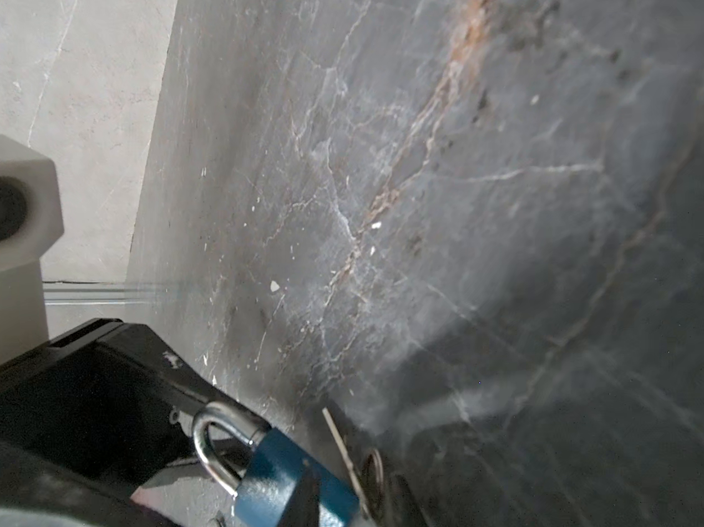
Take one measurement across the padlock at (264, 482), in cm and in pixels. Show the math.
Actual size: about 3.1 cm
Opposite edges: (237, 516), (296, 445)
Apparent size = sqrt((296 - 237)^2 + (516 - 445)^2) = 92 px
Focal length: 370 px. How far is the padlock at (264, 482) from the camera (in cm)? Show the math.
Depth = focal length * actual size / apparent size = 370 * 3.1 / 92 = 12.5 cm
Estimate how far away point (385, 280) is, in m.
0.11
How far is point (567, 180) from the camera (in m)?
0.07
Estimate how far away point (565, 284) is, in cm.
6.9
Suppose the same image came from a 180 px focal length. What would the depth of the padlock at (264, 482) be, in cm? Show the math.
Depth = focal length * actual size / apparent size = 180 * 3.1 / 92 = 6.1 cm
